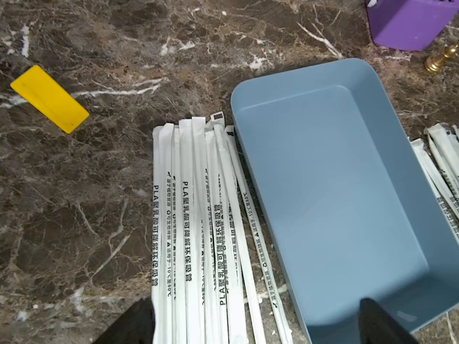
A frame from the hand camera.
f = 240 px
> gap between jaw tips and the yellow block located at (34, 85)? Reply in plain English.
From the fingertips, the distance to the yellow block located at (34, 85) comes to 27.1 cm.
